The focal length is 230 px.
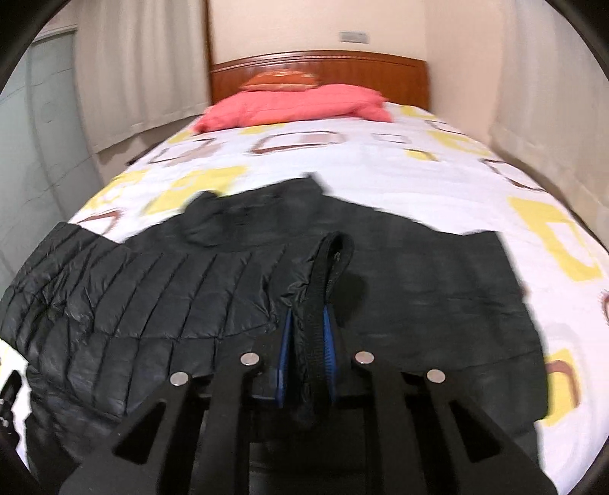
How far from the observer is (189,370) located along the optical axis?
0.12 m

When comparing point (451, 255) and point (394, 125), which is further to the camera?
point (394, 125)

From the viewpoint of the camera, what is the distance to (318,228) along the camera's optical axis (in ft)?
0.80

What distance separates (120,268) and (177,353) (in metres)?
0.14

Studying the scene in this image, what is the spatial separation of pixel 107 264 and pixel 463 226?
0.47 meters

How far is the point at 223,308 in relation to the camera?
15.9 centimetres

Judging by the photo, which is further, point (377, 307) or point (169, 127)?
point (169, 127)

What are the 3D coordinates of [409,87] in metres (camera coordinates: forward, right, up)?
(1.006, 0.595, 0.996)

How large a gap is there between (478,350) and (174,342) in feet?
0.72

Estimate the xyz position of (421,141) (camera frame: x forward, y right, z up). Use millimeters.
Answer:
(590, 345, 351)

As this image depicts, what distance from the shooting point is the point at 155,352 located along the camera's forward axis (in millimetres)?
129

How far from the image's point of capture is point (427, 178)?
1.299ft

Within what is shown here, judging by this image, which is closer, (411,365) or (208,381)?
(208,381)

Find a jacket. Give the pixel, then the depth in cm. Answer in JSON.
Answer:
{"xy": [327, 274], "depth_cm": 12.9}

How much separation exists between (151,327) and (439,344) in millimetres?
215

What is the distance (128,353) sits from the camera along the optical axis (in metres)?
0.12

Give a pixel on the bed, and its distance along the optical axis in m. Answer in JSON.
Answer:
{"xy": [419, 183], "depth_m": 0.378}

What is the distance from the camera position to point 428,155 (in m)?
0.50

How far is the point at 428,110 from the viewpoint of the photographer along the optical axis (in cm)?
106.9
